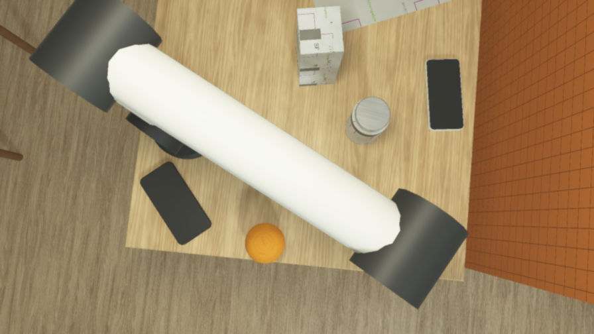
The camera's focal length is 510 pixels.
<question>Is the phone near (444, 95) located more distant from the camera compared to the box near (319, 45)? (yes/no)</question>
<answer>Yes.</answer>
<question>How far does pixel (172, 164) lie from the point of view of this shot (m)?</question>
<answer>0.997 m.</answer>
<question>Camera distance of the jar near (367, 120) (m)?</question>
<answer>0.869 m.</answer>
